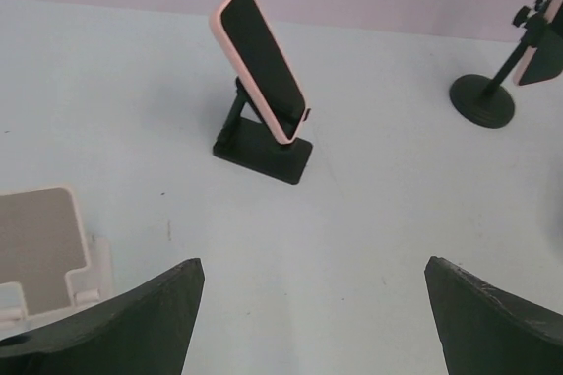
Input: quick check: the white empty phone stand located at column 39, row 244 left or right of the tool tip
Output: Left
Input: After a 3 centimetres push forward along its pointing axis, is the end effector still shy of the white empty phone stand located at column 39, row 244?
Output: Yes
